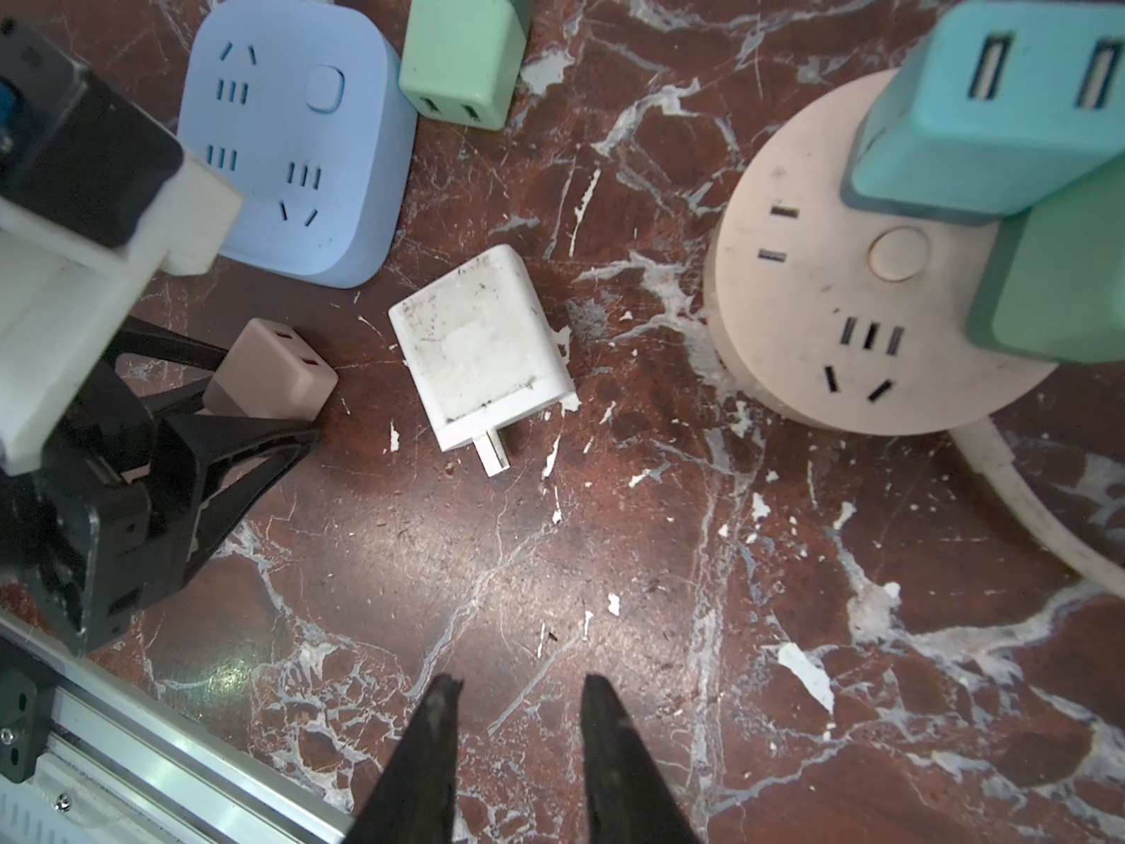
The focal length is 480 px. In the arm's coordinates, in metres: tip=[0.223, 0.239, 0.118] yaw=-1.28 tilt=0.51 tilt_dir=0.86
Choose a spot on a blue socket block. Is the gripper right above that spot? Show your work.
Blue socket block: at (1025, 92)
Where the gripper would land: (584, 542)
Gap right in the image ≈ 0.098 m
Gap up in the image ≈ 0.113 m
Image right, in the arm's axes = (cos(yaw), sin(yaw)) = (cos(-1.28), sin(-1.28)) = (0.287, -0.958)
Image up, in the arm's axes = (-sin(yaw), cos(yaw)) = (0.958, 0.287)
Move = gap right × image right + gap up × image up = 0.098 × (0.287, -0.958) + 0.113 × (0.958, 0.287) = (0.136, -0.061) m
New position = tip + move = (0.223, 0.239) + (0.136, -0.061) = (0.359, 0.178) m
Distance to move = √(0.136² + (-0.061)²) = 0.149 m
Lined up (within 0.02 m)? 0.149 ≥ 0.02, so no
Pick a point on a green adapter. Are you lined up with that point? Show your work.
Green adapter: at (463, 36)
Where the gripper would land: (584, 542)
Gap right in the image ≈ -0.041 m
Gap up in the image ≈ 0.181 m
Image right, in the arm's axes = (cos(yaw), sin(yaw)) = (cos(-1.28), sin(-1.28)) = (0.287, -0.958)
Image up, in the arm's axes = (-sin(yaw), cos(yaw)) = (0.958, 0.287)
Move = gap right × image right + gap up × image up = -0.041 × (0.287, -0.958) + 0.181 × (0.958, 0.287) = (0.162, 0.091) m
New position = tip + move = (0.223, 0.239) + (0.162, 0.091) = (0.385, 0.330) m
Distance to move = √(0.162² + 0.091²) = 0.186 m
Lined up (within 0.02 m)? 0.186 ≥ 0.02, so no
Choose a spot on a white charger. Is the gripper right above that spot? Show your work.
White charger: at (472, 329)
Where the gripper would land: (584, 542)
Gap right in the image ≈ -0.037 m
Gap up in the image ≈ 0.080 m
Image right, in the arm's axes = (cos(yaw), sin(yaw)) = (cos(-1.28), sin(-1.28)) = (0.287, -0.958)
Image up, in the arm's axes = (-sin(yaw), cos(yaw)) = (0.958, 0.287)
Move = gap right × image right + gap up × image up = -0.037 × (0.287, -0.958) + 0.080 × (0.958, 0.287) = (0.066, 0.058) m
New position = tip + move = (0.223, 0.239) + (0.066, 0.058) = (0.289, 0.297) m
Distance to move = √(0.066² + 0.058²) = 0.088 m
Lined up (within 0.02 m)? 0.088 ≥ 0.02, so no
